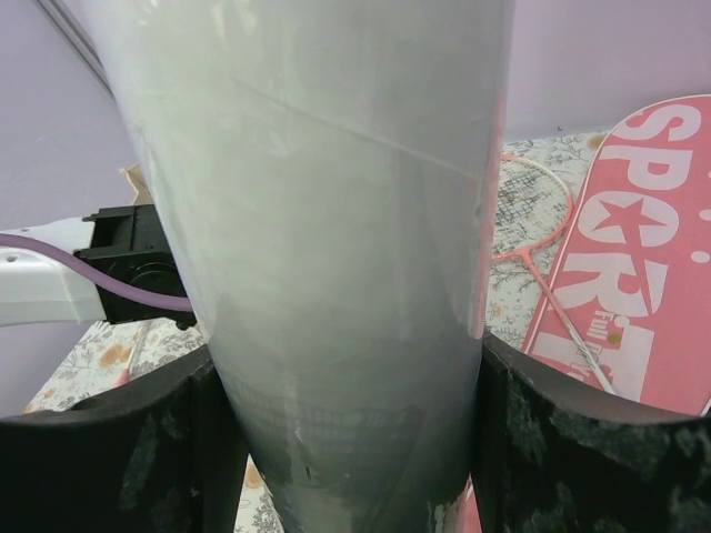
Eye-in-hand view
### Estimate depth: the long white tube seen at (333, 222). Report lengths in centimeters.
7.3 centimeters

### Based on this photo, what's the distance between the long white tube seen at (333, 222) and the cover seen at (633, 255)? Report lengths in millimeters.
496 millimeters

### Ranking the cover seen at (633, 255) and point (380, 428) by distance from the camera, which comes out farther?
the cover seen at (633, 255)

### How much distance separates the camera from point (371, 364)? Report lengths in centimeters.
8.7 centimeters

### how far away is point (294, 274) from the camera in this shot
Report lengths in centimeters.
7.7 centimeters

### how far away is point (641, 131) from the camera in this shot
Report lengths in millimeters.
580 millimeters

